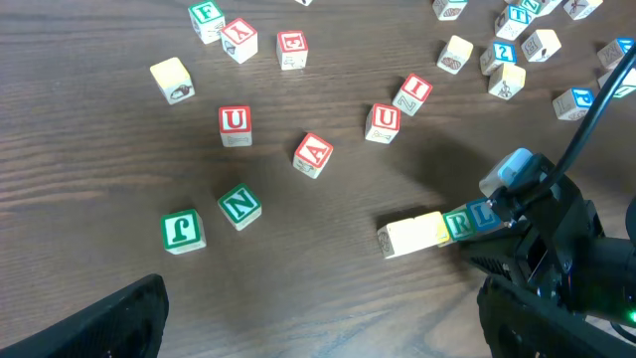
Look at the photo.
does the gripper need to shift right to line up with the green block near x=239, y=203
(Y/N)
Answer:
N.
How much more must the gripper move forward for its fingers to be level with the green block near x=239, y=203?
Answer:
180 millimeters.
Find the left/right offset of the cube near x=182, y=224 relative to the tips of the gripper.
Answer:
117 millimeters left.
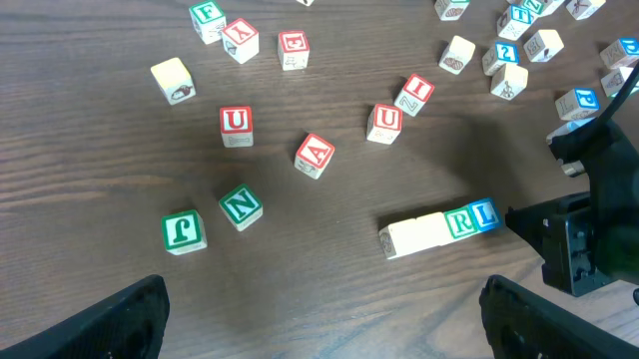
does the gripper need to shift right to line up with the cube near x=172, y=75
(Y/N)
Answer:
N.
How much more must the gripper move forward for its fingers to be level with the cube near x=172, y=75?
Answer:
266 millimeters.
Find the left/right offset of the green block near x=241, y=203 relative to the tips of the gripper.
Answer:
71 millimeters left.
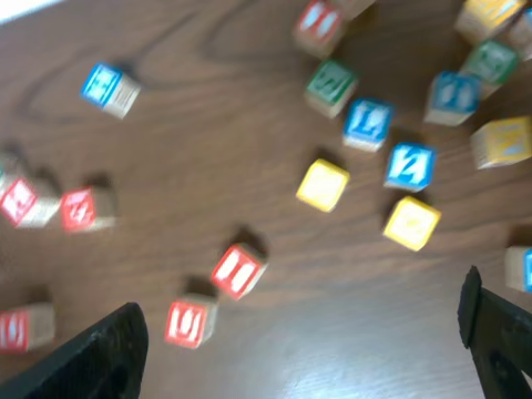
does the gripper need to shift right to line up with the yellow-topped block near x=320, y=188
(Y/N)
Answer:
Y.
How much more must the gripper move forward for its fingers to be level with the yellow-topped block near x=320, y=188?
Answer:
187 millimeters.
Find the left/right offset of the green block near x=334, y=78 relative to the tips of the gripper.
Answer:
28 millimeters right.
